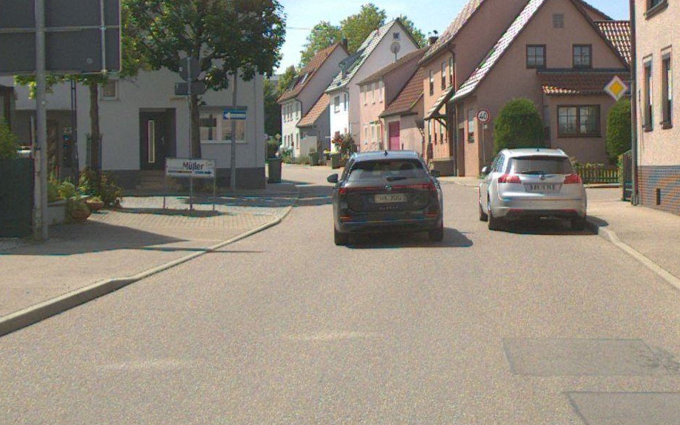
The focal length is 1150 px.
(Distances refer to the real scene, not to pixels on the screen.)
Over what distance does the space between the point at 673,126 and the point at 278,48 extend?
60.8 ft

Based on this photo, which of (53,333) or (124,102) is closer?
(53,333)

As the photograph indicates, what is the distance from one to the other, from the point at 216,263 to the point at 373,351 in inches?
310

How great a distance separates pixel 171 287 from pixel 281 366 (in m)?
5.80

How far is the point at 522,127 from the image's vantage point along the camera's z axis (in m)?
47.5

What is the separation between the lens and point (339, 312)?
10851 millimetres

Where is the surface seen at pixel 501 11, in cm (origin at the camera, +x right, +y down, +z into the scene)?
(778, -927, 5500)

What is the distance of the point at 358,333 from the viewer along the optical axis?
9594mm

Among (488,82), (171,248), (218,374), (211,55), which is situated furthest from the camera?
(488,82)

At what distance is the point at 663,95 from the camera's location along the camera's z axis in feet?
77.3

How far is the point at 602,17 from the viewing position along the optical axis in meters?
52.3

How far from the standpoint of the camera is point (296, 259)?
1633cm

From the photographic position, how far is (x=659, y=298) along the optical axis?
11421mm

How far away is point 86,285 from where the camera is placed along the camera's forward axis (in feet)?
43.8

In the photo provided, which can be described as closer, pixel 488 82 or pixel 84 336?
pixel 84 336

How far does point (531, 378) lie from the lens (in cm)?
768

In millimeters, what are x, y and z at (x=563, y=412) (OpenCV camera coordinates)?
(1309, 1117, 6733)

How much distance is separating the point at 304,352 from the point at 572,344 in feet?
6.77

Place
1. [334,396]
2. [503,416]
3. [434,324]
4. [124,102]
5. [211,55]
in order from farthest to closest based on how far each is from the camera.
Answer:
[124,102] > [211,55] > [434,324] > [334,396] > [503,416]

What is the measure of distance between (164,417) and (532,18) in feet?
148

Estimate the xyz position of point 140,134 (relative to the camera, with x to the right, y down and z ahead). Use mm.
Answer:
(-6830, -2578, 40455)

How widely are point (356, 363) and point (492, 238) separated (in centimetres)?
1066
